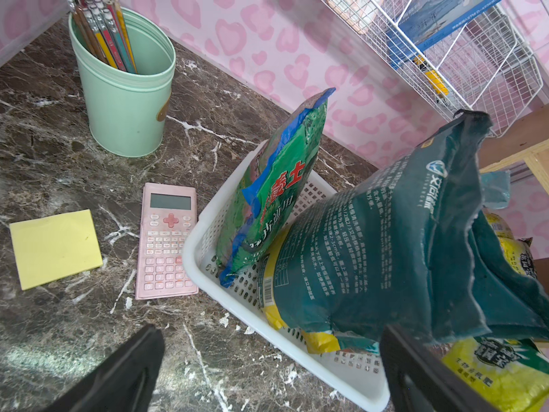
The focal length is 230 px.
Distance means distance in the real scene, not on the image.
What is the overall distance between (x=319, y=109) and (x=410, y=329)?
0.691ft

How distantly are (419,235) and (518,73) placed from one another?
573 mm

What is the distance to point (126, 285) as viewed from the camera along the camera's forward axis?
0.309 meters

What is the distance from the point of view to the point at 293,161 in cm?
24.5

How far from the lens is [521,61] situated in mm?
455

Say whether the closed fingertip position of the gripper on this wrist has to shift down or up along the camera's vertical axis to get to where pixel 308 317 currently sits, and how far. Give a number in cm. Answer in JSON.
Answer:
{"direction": "down", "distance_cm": 7.1}

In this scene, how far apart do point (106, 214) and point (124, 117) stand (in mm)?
130

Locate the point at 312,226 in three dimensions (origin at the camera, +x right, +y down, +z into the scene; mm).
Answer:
(45, 23, 279)

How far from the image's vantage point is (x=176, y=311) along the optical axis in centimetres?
32.6

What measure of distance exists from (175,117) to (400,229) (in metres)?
0.431

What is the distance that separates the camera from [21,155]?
0.995ft

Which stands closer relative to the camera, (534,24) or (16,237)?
(16,237)

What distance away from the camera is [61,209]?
304 millimetres

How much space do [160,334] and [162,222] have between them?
11.08 inches

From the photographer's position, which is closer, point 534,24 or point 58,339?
point 58,339

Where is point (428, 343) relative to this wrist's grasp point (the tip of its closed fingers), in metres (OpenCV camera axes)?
(0.103, 0.035, 0.059)

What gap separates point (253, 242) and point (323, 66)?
479 millimetres

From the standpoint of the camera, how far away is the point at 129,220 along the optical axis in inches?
13.35

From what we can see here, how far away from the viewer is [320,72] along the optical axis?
0.565 m

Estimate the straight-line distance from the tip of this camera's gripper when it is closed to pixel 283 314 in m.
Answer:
0.234

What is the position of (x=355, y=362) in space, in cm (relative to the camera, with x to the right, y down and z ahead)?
(13.2, 23.9, 37.8)

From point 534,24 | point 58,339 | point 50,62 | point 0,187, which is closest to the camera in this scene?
point 58,339

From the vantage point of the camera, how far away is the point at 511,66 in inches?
18.39

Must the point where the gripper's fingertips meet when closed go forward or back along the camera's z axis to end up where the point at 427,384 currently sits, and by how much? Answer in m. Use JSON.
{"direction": "back", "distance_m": 0.024}

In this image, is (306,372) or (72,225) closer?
(72,225)

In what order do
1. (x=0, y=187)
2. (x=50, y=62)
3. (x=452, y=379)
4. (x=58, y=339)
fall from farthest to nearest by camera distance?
1. (x=50, y=62)
2. (x=0, y=187)
3. (x=58, y=339)
4. (x=452, y=379)

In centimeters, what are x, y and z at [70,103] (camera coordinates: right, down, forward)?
(-32.1, -15.2, 35.9)
